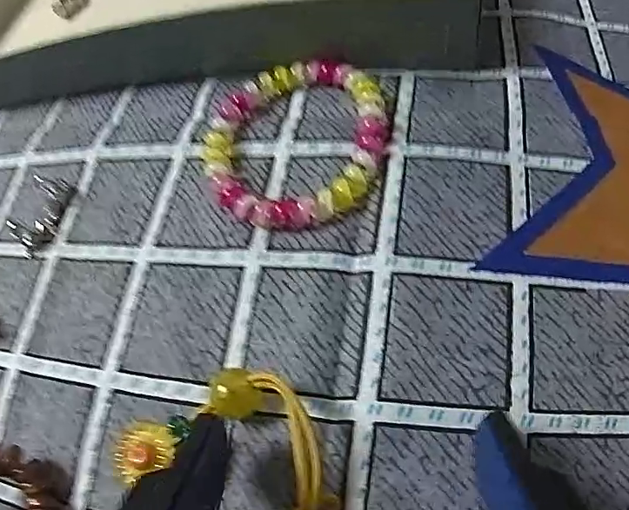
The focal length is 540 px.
1. Order the spot at 10,207 and the spot at 433,352 by distance to the camera: which is closest?
(A) the spot at 433,352
(B) the spot at 10,207
A
2. I'd like the distance from the camera to the spot at 363,405.
(A) 20.4cm
(B) 31.3cm
(C) 13.3cm
C
3. Need depth of the spot at 244,197 from the camera.
(A) 8.8cm
(B) 4.6cm
(C) 16.8cm
C
4. distance camera the spot at 498,92
(A) 18.1cm
(B) 39.6cm
A
5. Give the 3D distance separating the spot at 433,352 and the spot at 498,92.
(A) 10.2cm
(B) 15.6cm
A
6. Has the spot at 358,387 got more than 33cm of space between it and the camera?
(A) Yes
(B) No
B
7. How far into the scene is the spot at 3,414, counting from the camera?
(A) 7.1cm
(B) 10.4cm
(C) 15.0cm
C
